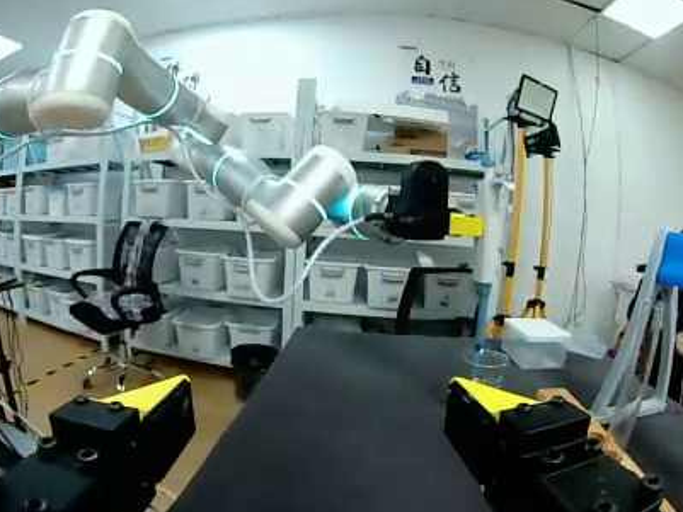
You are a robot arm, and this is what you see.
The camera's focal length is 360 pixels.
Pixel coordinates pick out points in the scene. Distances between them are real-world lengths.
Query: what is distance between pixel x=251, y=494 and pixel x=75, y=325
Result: around 2779 millimeters
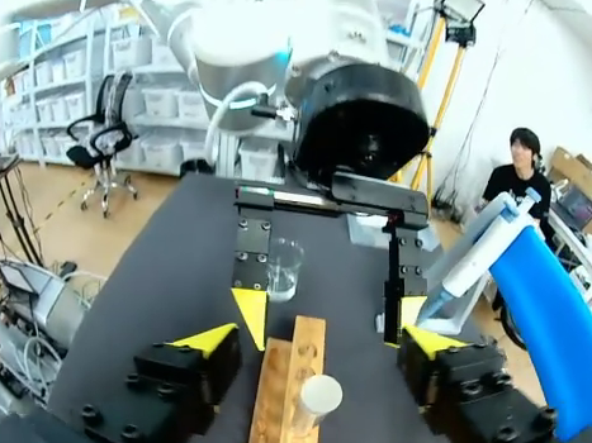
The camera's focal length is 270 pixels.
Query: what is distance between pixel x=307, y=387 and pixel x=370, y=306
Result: around 331 millimeters
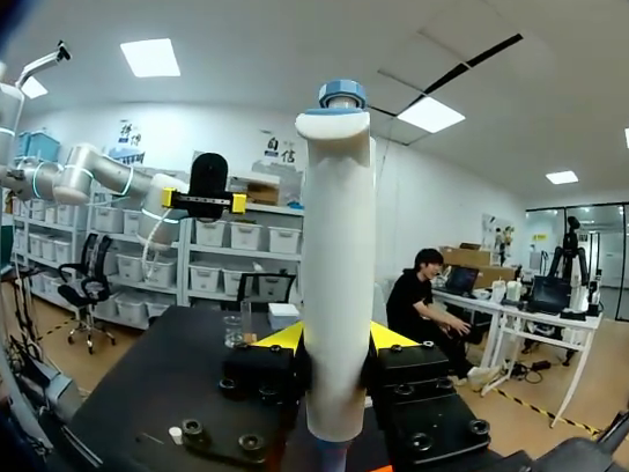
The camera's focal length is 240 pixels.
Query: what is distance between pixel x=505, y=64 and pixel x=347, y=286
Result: around 2293 millimeters
